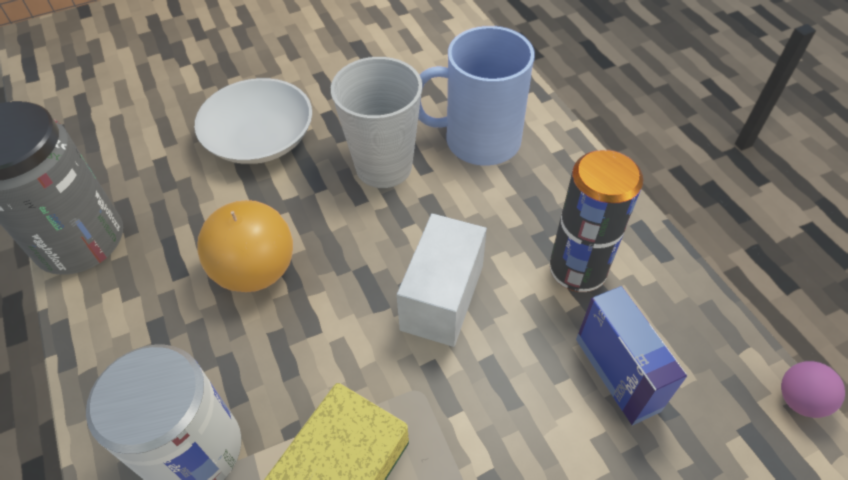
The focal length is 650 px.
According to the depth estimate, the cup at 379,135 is 23.3 in from the camera.
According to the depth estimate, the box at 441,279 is 20.7 in from the camera.
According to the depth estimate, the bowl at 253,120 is 28.3 in from the camera.
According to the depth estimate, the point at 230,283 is 21.8 in from the camera.
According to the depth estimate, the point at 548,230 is 24.8 in from the camera.
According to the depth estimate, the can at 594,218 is 19.7 in from the camera.
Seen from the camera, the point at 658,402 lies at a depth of 19.3 in.
